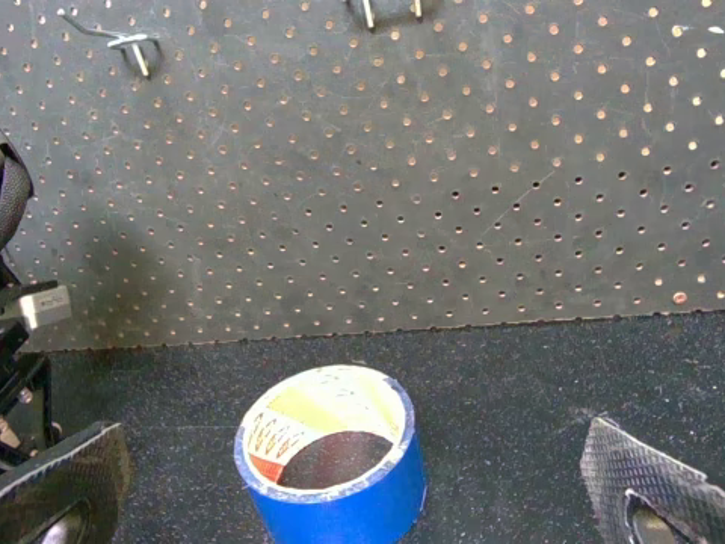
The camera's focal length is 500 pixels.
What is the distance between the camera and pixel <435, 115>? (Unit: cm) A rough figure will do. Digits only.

31

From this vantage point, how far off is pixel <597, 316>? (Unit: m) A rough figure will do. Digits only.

0.35

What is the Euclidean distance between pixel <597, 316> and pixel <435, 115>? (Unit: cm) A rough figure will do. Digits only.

18

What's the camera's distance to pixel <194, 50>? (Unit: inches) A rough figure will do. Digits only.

12

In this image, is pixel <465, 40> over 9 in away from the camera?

yes

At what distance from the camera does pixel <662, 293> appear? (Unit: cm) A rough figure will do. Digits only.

34

